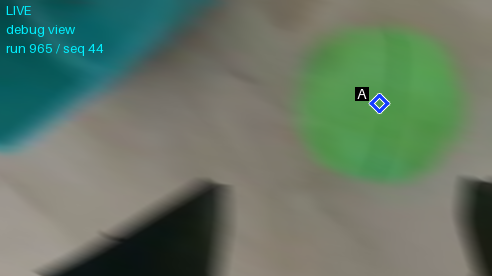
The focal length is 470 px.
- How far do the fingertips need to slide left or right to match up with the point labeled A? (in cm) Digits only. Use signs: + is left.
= -1.2
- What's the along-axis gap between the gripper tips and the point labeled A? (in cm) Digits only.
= 2.2
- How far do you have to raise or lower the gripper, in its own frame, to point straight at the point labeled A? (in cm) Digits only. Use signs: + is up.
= 1.6
